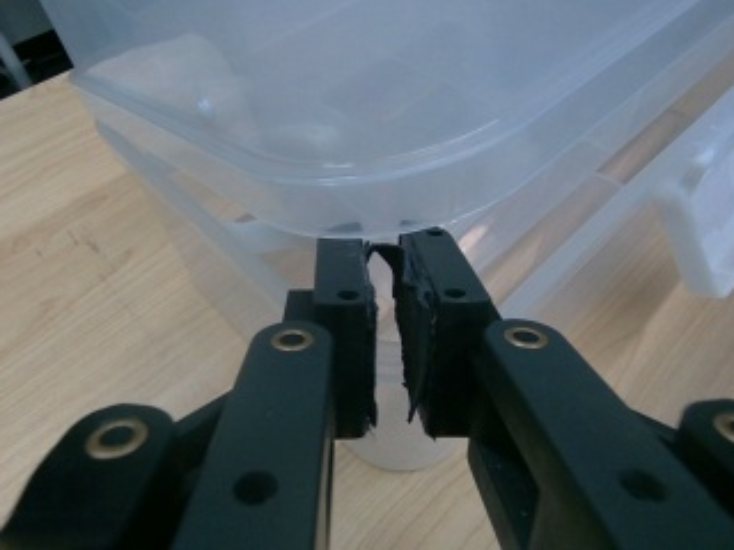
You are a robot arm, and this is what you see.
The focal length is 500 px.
Q: When you look at this picture and think about how far things are from the camera, which would you say is nearer, point (622, 383) or point (193, 283)?
1) point (622, 383)
2) point (193, 283)
A: 1
Q: What's the depth to point (237, 328)?
1) 245 millimeters
2) 121 millimeters
3) 493 millimeters
4) 993 millimeters
A: 1
Q: Estimate the camera's range to point (636, 356).
1) 232 millimeters
2) 405 millimeters
A: 1
Q: Point (434, 207) and point (643, 264): which one is nearer to the camera?
1) point (643, 264)
2) point (434, 207)
A: 2
Q: How far back from the lens is point (576, 301)?
1) 430 millimeters
2) 250 millimeters
3) 739 millimeters
A: 2
Q: Based on this photo, what's the distance between point (193, 283) and point (622, 383)?
1) 215 millimeters
2) 104 millimeters
A: 1
